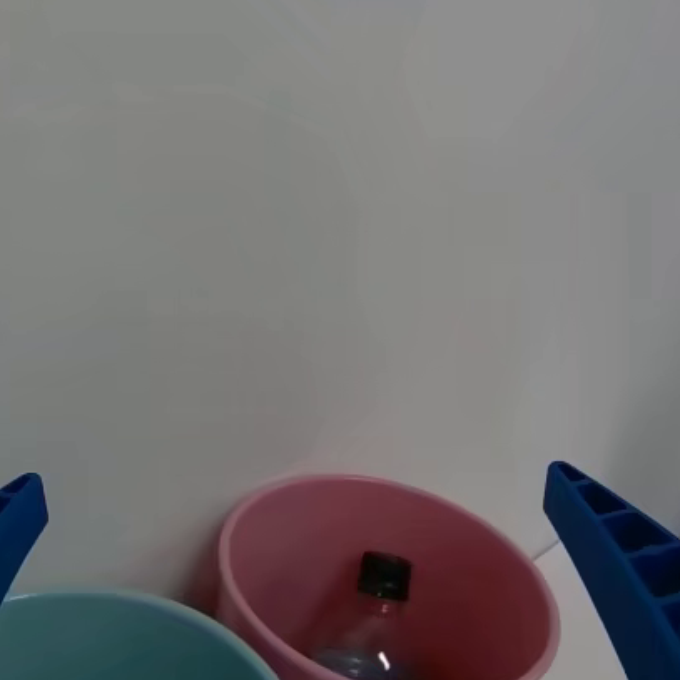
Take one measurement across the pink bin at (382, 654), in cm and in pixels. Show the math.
Actual size ≈ 12.8 cm
Edges: (259, 654), (555, 654)
Apparent size = 555 − 259 = 296 px
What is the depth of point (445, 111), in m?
0.380
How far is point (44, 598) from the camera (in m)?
0.261
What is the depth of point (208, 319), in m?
0.305
